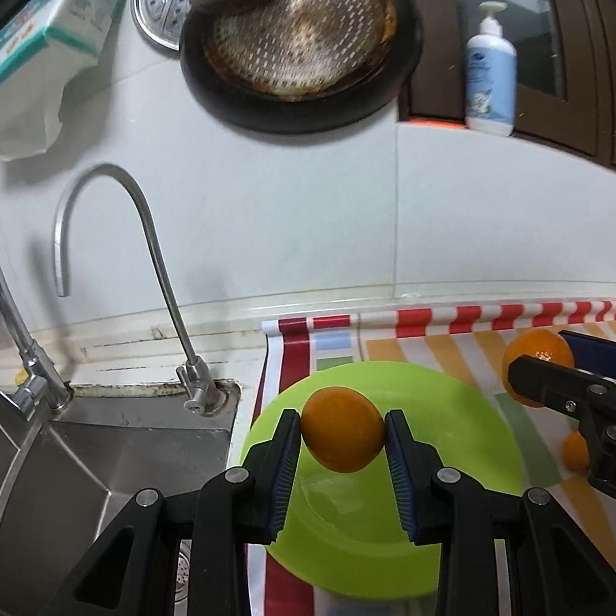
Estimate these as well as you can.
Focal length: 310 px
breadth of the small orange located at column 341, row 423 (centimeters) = 3.5
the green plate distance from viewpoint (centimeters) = 17.4
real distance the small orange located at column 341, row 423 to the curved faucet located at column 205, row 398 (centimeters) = 21.8
